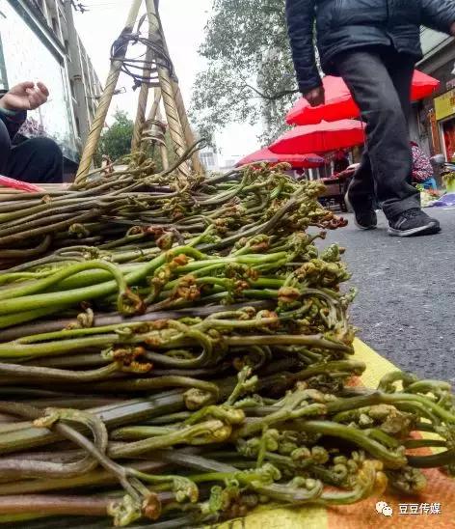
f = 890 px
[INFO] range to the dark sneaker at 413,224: 4.8 m
